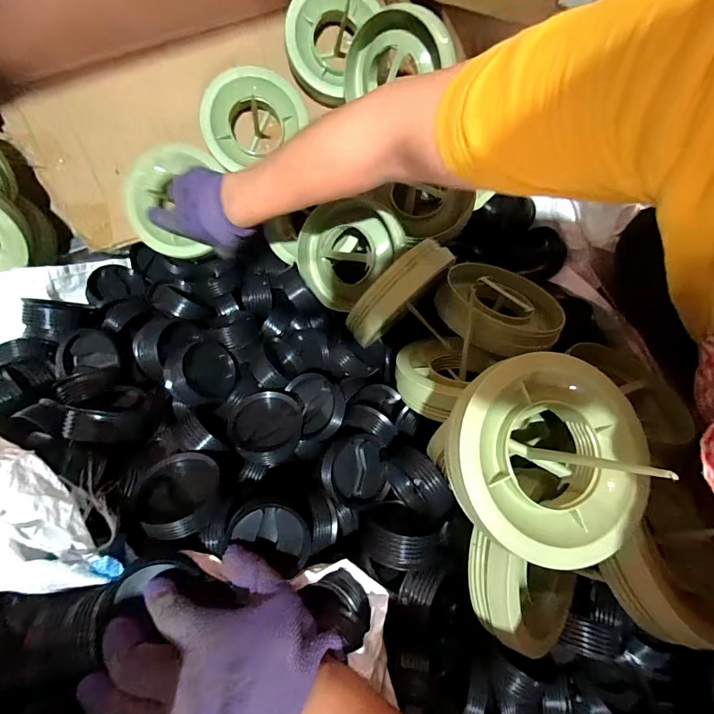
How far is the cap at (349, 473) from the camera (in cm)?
37.8
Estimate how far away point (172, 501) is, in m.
0.308
